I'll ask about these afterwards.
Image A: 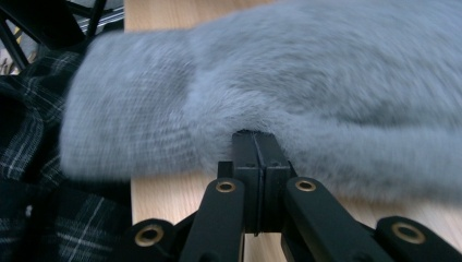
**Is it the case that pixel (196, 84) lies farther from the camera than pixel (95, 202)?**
No

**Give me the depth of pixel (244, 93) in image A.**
4.2 inches

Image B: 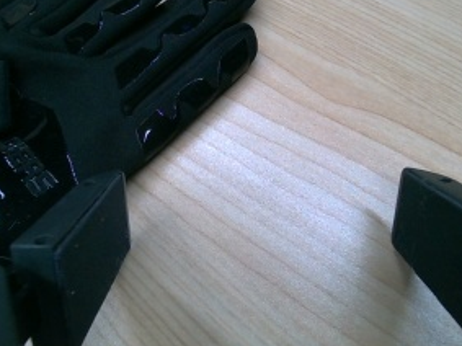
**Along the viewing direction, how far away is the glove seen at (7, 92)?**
4.3 inches

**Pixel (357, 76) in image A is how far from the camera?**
3.9 inches

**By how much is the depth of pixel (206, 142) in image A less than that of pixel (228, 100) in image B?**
0.9 inches

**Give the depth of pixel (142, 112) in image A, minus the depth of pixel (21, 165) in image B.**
0.9 inches

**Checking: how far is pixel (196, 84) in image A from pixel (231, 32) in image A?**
1.4 inches

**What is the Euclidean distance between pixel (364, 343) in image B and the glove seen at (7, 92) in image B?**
5.0 inches

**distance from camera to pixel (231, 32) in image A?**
5.1 inches

